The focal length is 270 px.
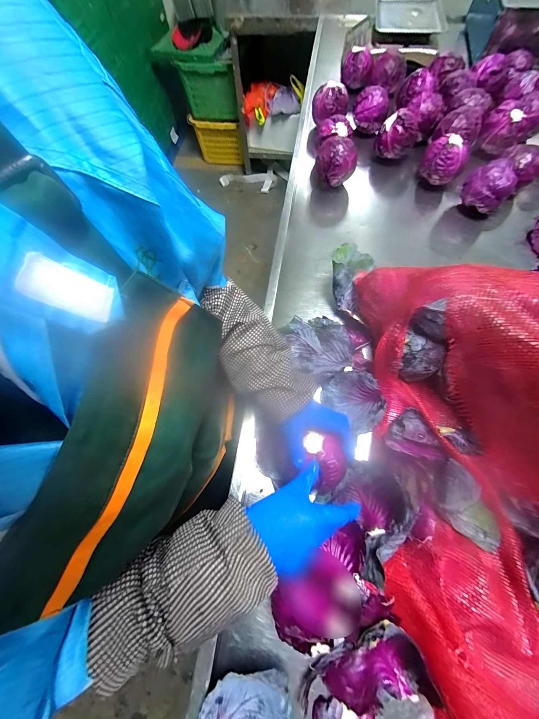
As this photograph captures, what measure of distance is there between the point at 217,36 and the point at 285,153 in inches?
24.86

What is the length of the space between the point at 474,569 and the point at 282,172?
2.22 m

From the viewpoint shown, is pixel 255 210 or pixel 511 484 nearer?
pixel 511 484

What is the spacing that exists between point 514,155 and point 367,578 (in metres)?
0.96

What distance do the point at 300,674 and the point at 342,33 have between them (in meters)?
1.95

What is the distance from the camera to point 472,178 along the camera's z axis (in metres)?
0.65

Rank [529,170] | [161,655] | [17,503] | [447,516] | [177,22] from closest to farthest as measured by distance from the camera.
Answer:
1. [17,503]
2. [161,655]
3. [447,516]
4. [529,170]
5. [177,22]

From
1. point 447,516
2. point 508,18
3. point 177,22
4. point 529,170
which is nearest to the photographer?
point 447,516

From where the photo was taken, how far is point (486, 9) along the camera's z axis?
93.9 cm

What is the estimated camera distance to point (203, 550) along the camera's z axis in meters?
0.27

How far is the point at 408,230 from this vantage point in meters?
0.69

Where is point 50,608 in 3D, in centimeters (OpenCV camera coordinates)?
(-13.9, 15.8, 17.1)

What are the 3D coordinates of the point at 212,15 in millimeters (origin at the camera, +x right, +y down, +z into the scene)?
(-296, -1786, 1392)

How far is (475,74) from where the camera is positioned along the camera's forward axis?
2.604 feet

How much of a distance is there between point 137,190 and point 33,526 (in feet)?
0.69

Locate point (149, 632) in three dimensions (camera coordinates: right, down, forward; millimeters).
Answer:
(-104, 236, 232)

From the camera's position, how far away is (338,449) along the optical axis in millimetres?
395

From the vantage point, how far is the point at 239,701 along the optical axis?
353 millimetres

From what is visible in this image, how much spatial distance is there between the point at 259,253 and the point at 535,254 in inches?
54.42

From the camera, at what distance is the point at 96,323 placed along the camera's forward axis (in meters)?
0.15

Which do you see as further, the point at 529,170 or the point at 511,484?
the point at 529,170

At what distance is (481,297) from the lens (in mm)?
380

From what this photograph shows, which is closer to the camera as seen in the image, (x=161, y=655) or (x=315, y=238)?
(x=161, y=655)
